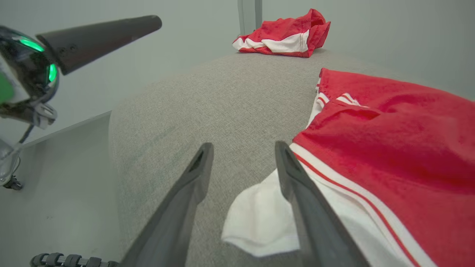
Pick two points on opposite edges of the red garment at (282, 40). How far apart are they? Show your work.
True span ≈ 20.2 cm
Edge pixels: (240, 51), (329, 28)
Span in pixels = √((329 − 240)² + (51 − 28)²) = 92 px
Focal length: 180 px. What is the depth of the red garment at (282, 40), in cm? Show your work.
Depth = focal length × true span / span in pixels = 180 × 20.2 / 92 = 39.5 cm
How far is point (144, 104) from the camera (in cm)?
33.0
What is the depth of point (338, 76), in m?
0.232
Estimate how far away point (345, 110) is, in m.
0.163
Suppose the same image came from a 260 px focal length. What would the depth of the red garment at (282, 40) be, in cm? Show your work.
Depth = focal length × true span / span in pixels = 260 × 20.2 / 92 = 57.1 cm
